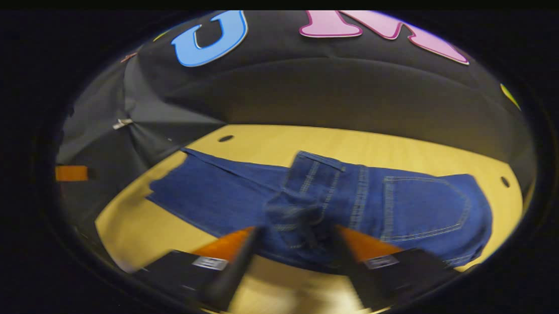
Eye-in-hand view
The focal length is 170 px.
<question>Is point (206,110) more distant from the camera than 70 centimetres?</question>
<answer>no</answer>
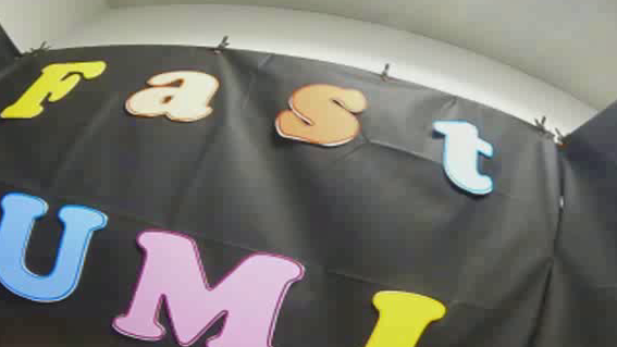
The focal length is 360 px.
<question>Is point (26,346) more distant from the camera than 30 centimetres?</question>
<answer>yes</answer>
